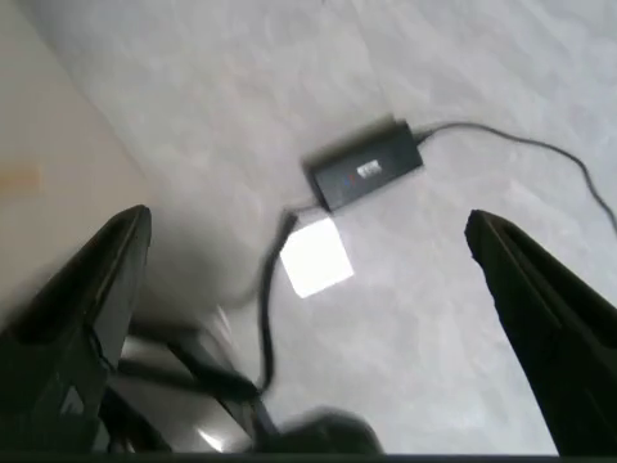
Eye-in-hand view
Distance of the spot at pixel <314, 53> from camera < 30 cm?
no
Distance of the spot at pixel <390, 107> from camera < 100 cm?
yes
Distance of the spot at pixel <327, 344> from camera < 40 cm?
no
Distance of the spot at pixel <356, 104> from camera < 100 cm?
yes
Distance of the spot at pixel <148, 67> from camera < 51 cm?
no
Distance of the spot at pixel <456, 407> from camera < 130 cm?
yes
